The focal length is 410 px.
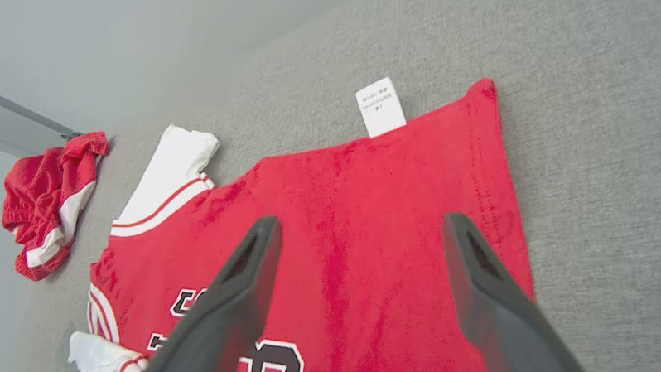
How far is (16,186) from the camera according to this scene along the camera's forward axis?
1.850 feet

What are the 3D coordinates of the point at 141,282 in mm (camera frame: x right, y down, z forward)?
(-176, 90, 385)

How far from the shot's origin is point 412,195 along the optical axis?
0.242 meters

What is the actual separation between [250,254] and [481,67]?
0.219 m

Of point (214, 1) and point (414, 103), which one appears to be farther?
point (214, 1)

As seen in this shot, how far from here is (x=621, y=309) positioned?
16.7cm

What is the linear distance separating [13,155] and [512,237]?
133.2cm

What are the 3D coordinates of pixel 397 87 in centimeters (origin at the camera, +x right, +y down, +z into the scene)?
(4.8, -7.1, 29.4)

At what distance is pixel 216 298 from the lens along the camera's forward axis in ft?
0.261

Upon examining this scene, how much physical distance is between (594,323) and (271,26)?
0.755m

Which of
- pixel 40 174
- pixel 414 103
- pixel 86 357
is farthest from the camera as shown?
pixel 40 174

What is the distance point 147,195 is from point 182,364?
1.321ft

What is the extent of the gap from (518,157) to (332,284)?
0.429ft

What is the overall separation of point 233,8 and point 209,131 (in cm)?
42.4

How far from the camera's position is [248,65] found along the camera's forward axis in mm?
464

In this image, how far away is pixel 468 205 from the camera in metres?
0.212

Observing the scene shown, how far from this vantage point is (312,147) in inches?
12.69

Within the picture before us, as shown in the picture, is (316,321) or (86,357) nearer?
(316,321)

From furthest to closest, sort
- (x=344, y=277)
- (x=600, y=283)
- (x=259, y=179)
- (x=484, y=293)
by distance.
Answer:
(x=259, y=179) > (x=344, y=277) > (x=600, y=283) > (x=484, y=293)

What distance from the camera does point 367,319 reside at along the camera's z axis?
0.753 feet

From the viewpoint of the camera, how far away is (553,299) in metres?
0.183

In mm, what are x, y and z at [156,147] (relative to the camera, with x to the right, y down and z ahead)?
(-211, -47, 505)

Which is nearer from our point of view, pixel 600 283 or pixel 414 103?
pixel 600 283
